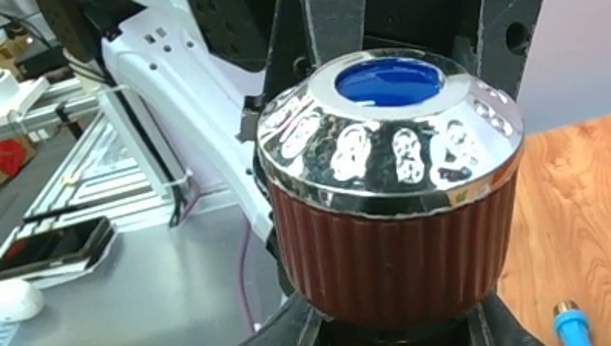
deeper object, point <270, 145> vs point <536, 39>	point <536, 39>
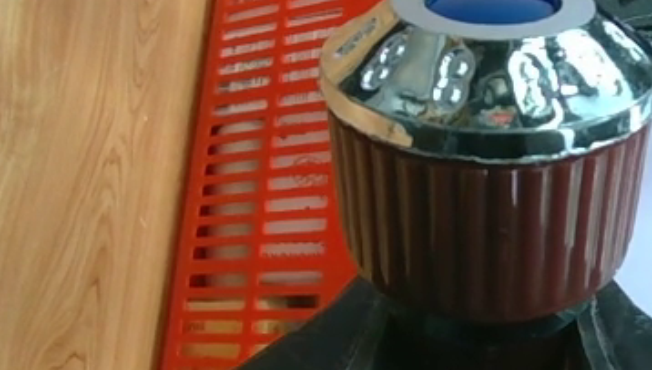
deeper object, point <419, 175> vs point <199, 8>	point <199, 8>
